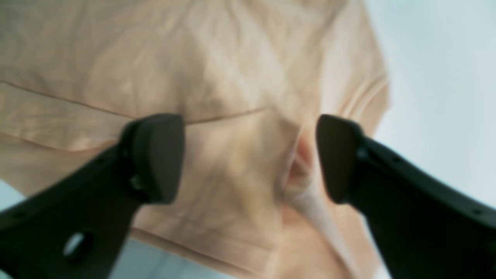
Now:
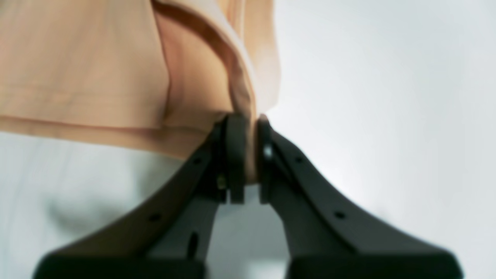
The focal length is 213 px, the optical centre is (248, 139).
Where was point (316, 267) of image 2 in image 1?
on the gripper
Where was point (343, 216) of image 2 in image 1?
on the gripper
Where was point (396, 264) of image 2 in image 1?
on the gripper
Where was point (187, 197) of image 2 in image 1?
on the gripper
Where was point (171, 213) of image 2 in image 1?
on the gripper
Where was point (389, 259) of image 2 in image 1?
on the gripper
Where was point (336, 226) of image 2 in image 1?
on the gripper
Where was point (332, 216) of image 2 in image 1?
on the gripper
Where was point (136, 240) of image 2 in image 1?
on the gripper
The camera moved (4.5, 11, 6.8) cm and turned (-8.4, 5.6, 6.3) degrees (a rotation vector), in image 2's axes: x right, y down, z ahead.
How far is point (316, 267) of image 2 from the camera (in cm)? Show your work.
In image 1: it moves with the camera, so can't triangulate
Estimated depth ≈ 3.9 cm
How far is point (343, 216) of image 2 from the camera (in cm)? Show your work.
In image 1: it moves with the camera, so can't triangulate
Estimated depth ≈ 5.8 cm
